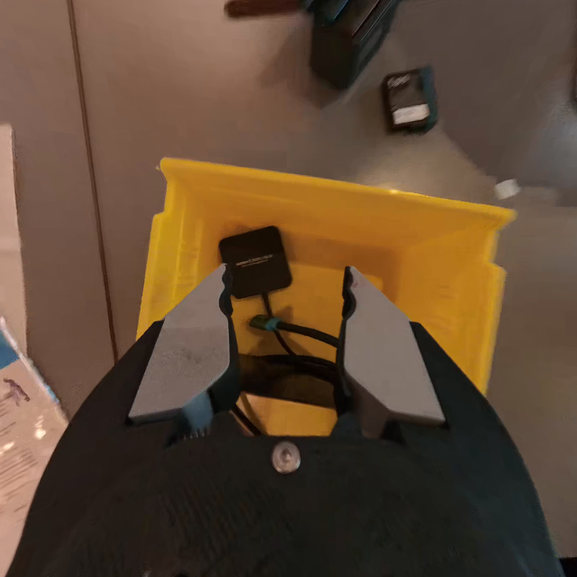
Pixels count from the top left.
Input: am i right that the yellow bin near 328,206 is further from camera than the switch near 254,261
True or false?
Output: false
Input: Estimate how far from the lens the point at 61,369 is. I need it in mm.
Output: From the viewpoint of this photo, the point at 61,369 is 255 millimetres away.
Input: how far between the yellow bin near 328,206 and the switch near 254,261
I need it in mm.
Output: The actual distance between the yellow bin near 328,206 and the switch near 254,261 is close to 93 millimetres.
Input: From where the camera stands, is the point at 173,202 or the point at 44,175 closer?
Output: Looking at the point at 173,202 and the point at 44,175, what sits nearer the lens is the point at 173,202.
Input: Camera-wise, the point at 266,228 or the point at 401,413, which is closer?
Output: In the comparison between the point at 266,228 and the point at 401,413, the closer to the camera is the point at 401,413.
